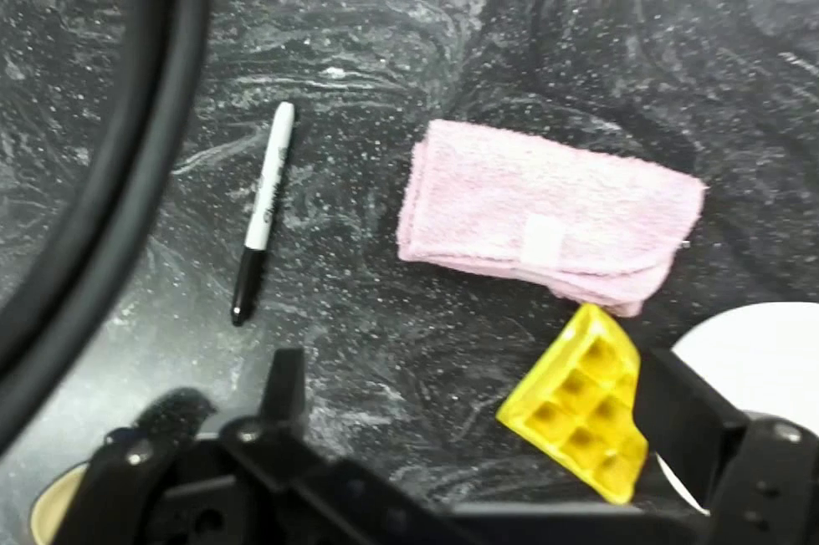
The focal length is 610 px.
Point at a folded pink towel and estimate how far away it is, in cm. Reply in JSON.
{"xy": [549, 201], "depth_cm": 32.1}
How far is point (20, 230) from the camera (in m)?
0.41
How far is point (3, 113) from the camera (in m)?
0.39
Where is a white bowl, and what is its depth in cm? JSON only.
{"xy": [791, 377], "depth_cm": 33.3}
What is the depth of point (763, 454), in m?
0.10
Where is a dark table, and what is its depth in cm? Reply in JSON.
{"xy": [348, 318], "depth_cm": 37.7}
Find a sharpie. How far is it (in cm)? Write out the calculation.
Location: (264, 201)
Edges: (238, 324), (286, 102)
Apparent size = √((286 - 238)² + (324 - 102)²) = 227 px
Actual size ≈ 13.6 cm
Depth = focal length × actual size / apparent size = 610 × 13.6 / 227 = 36.5 cm
